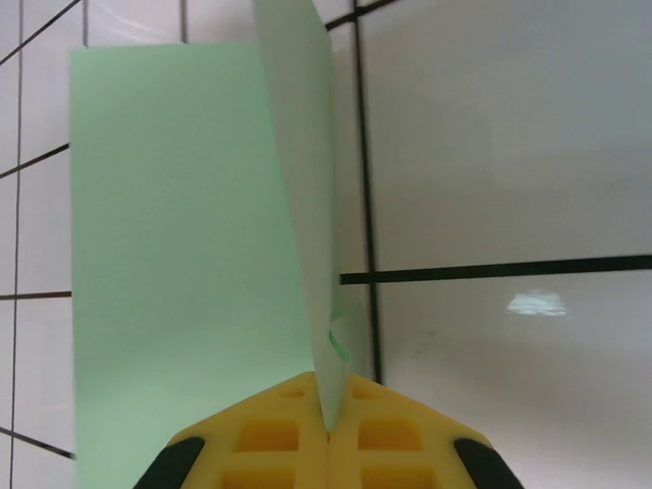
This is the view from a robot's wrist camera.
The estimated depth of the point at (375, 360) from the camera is 14.1 cm.
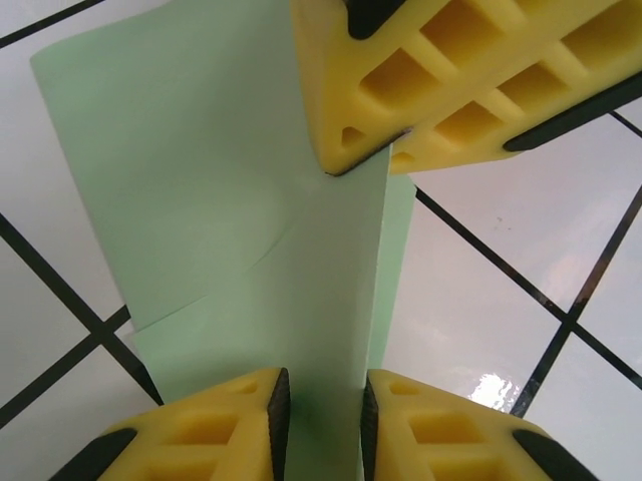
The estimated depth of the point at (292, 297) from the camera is 11.1 cm.
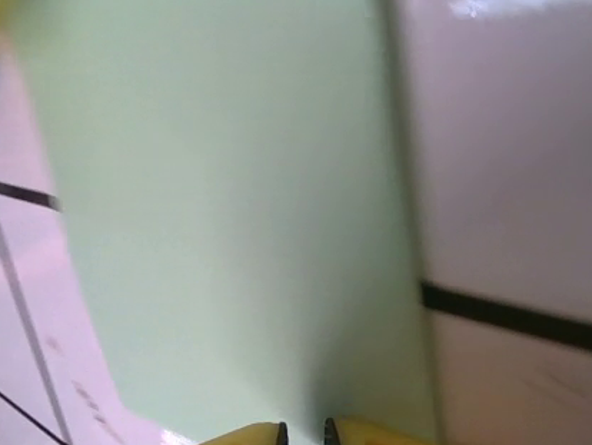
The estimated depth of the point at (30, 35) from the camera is 11.6 cm.
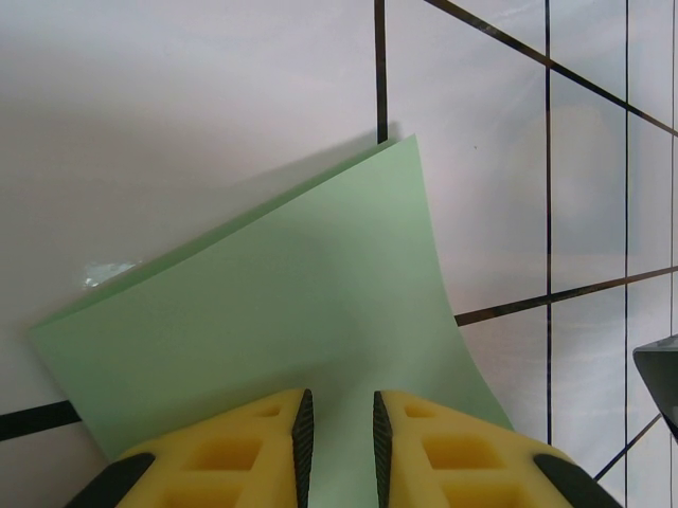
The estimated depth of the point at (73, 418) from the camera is 6.9 cm.
